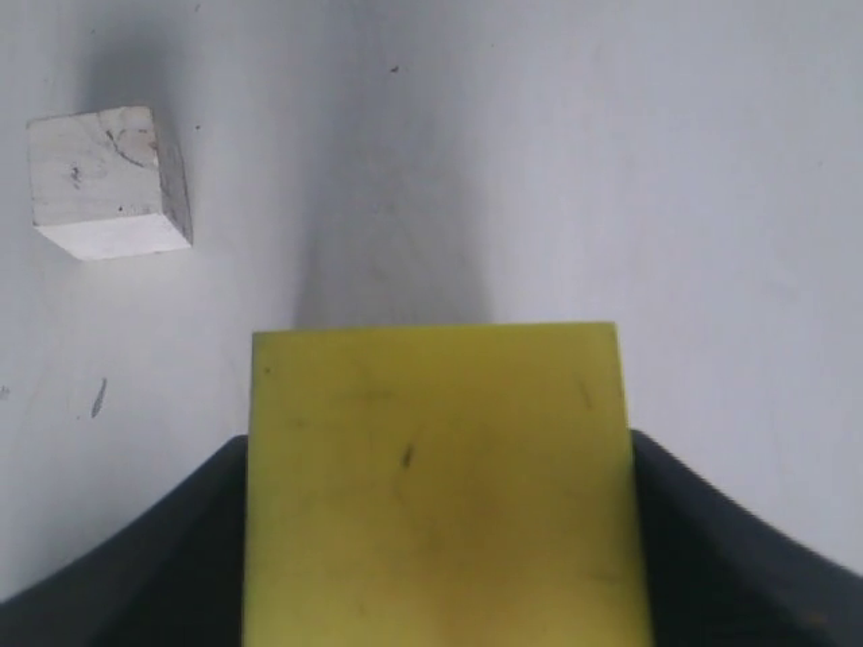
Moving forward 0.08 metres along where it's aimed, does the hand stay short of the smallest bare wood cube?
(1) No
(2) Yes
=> (2) Yes
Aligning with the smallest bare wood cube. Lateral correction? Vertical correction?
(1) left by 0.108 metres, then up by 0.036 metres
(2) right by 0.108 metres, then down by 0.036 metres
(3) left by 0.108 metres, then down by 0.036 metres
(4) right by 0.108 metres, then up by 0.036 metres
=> (1) left by 0.108 metres, then up by 0.036 metres
